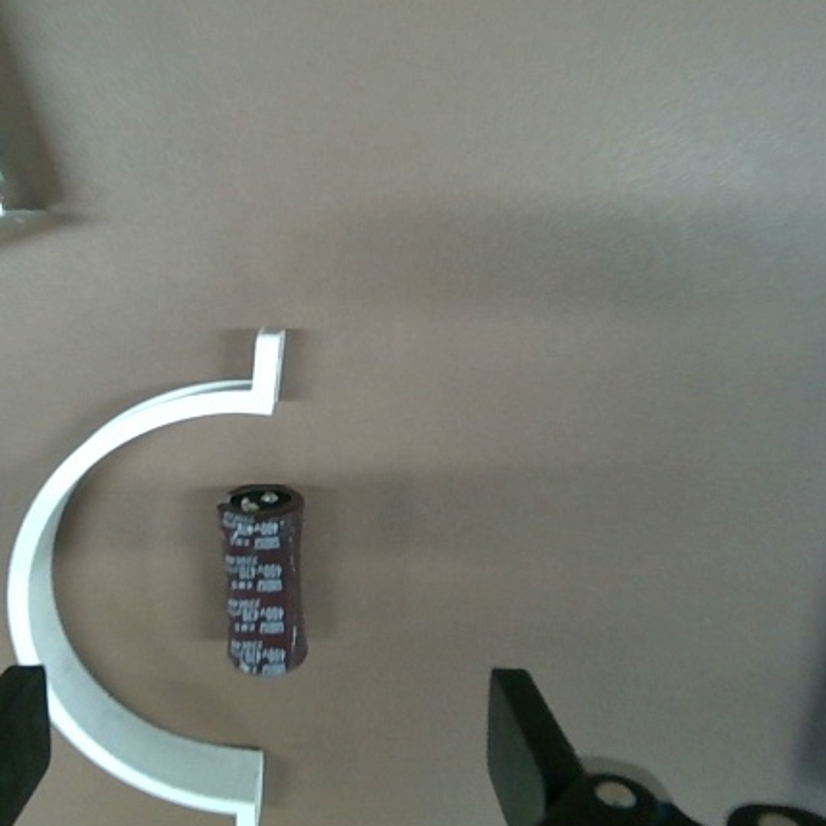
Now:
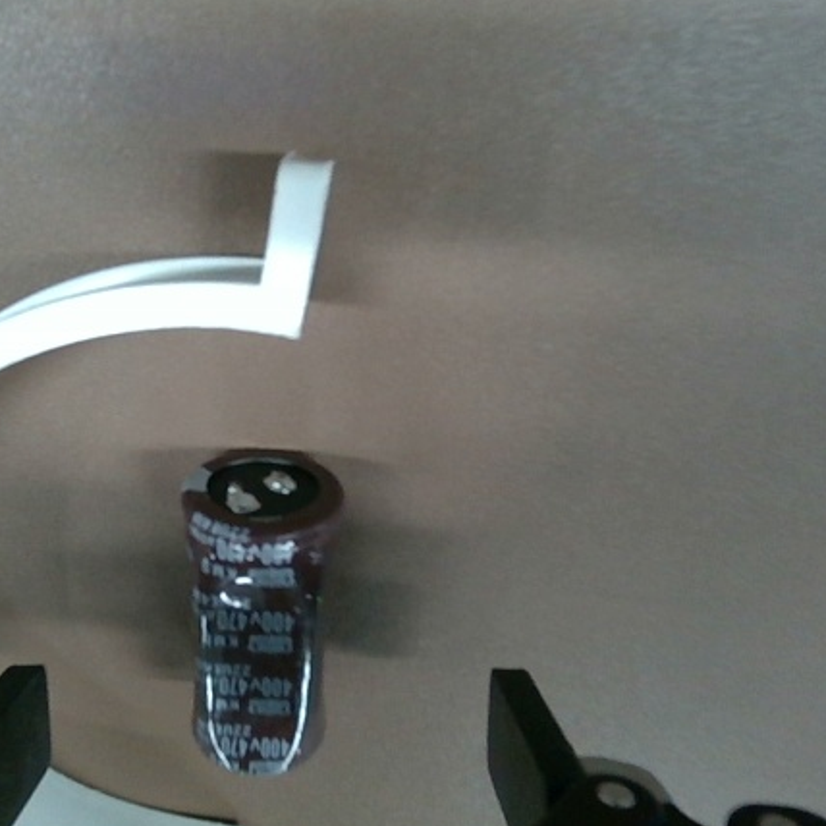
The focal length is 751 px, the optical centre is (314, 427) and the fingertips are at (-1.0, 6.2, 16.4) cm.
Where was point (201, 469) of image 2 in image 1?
[227, 495]
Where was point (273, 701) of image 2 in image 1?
[273, 623]
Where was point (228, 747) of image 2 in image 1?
[249, 657]
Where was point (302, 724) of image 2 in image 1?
[294, 638]
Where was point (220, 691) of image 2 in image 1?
[243, 619]
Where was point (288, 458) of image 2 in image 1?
[274, 487]
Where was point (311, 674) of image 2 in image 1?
[294, 605]
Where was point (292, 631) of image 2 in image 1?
[281, 575]
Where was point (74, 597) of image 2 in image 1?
[153, 580]
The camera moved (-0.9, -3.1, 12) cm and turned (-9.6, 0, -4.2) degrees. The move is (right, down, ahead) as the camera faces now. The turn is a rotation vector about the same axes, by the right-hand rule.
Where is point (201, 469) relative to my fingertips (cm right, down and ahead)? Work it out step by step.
Same point in image 1: (227, 495)
Lens distortion: small
With the camera's turn undone = (227, 495) rotated by (9.6, 0, 4.2) degrees = (227, 362)
Disparity in y = 362 - 469 = -107 px
Pixels from centre = 362 - 427 = -65 px
Depth = (focal length × move down - pixels from centre × move ahead) / disparity = (751 × (-3.1) - (-65) × 12) / (-107) = (-2328.1 - (-780)) / (-107) = -1548.1 / (-107) = 14.5 cm
Right of the camera = (x - centre x) × depth / focal length = (201 - 314) × 14.5 / 751 = -2.2 cm
Down from the camera = (y - centre y) × depth / focal length = (469 - 427) × 14.5 / 751 = 0.8 cm
Offset = (right, down, depth) - fingertips = (-2.2, 0.8, 14.5) - (-1.0, 6.2, 16.4) = (-1.2, -5.4, -1.9) cm
Would closing now pinch that exact spot? no
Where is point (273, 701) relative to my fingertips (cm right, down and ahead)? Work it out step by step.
Same point in image 1: (273, 623)
Lens distortion: small
With the camera's turn undone = (273, 623) rotated by (9.6, 0, 4.2) degrees = (265, 490)
Disparity in y = 490 - 701 = -211 px
Pixels from centre = 490 - 427 = 63 px
Depth = (focal length × move down - pixels from centre × move ahead) / disparity = (751 × (-3.1) - 63 × 12) / (-211) = (-2328.1 - 756) / (-211) = -3084.1 / (-211) = 14.6 cm
Right of the camera = (x - centre x) × depth / focal length = (273 - 314) × 14.6 / 751 = -0.8 cm
Down from the camera = (y - centre y) × depth / focal length = (701 - 427) × 14.6 / 751 = 5.3 cm
Offset = (right, down, depth) - fingertips = (-0.8, 5.3, 14.6) - (-1.0, 6.2, 16.4) = (0.2, -0.9, -1.8) cm
Would closing now pinch that exact spot? maybe
